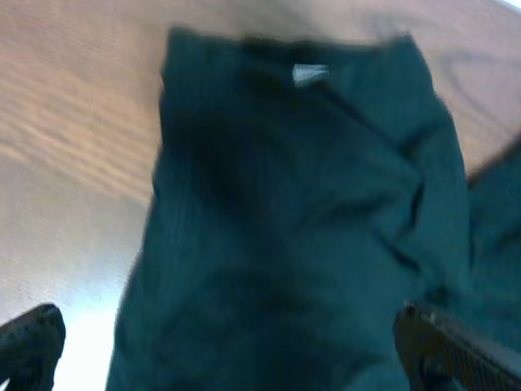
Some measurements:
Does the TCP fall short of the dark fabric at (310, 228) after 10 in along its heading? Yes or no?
no
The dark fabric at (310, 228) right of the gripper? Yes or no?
yes
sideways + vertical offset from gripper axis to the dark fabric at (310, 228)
right: 2.7 in / down: 3.5 in
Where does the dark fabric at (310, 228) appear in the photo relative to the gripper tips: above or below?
above
